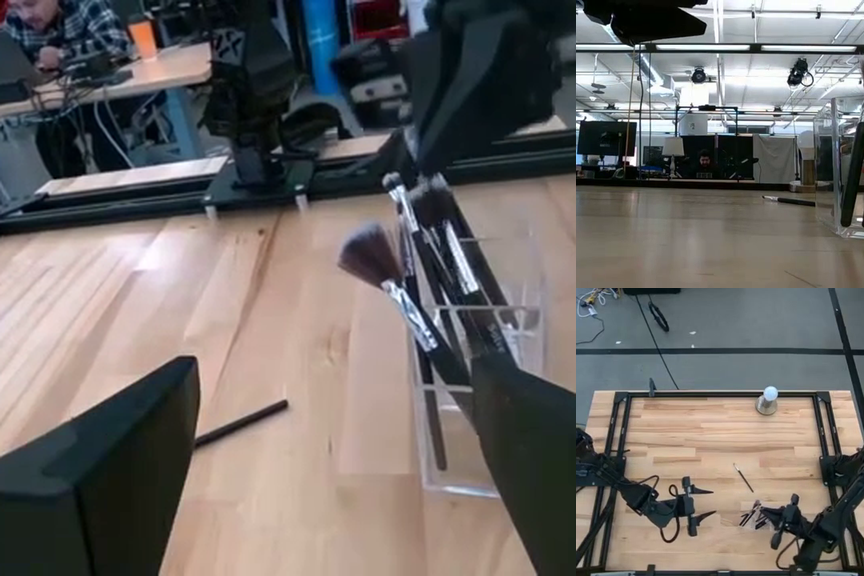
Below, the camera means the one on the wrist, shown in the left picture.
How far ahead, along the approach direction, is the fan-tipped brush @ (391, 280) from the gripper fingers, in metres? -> 0.146 m
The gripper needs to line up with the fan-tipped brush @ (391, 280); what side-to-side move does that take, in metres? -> Right by 0.039 m
